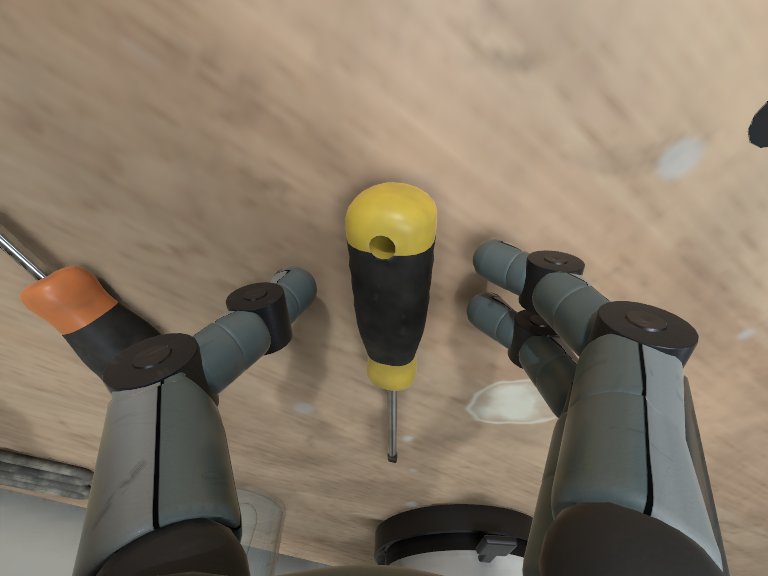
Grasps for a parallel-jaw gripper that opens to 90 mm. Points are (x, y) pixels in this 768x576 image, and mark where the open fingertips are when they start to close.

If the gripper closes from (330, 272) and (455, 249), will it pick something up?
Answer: Yes

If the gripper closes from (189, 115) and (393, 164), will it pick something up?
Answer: No

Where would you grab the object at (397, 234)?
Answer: [[333, 290], [448, 292]]

